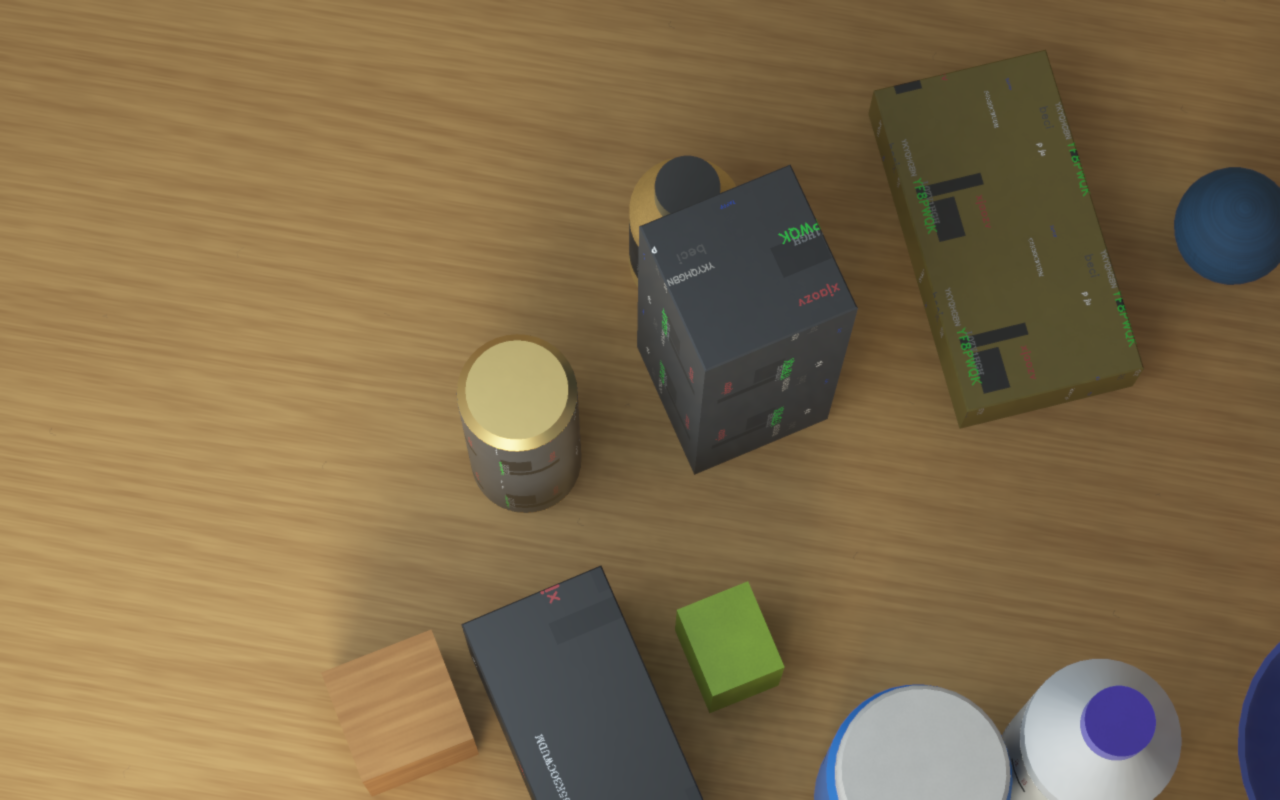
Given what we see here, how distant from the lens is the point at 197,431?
1.416m

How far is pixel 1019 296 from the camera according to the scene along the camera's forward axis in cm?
140.0

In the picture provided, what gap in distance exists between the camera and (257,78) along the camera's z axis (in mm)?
1462

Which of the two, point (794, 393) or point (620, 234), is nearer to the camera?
point (794, 393)

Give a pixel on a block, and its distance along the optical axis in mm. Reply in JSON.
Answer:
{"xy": [728, 647], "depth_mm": 1338}

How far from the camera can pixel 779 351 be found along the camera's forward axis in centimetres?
124.9

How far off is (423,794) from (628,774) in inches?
4.85

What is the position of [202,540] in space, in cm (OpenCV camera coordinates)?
(-20.9, 6.7, 140.2)

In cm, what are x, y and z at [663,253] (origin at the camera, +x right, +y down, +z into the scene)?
(1.0, -6.2, 124.0)

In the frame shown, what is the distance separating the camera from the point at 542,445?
1282 mm

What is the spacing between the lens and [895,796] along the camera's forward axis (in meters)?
1.263

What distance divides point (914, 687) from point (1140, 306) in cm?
26.5

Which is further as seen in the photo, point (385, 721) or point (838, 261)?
point (838, 261)

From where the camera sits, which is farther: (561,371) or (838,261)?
(838,261)

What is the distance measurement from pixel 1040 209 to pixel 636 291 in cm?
20.0

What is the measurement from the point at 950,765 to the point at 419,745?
24.1cm

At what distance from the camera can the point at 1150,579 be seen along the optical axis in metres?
1.400

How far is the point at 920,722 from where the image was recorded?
1.271 meters
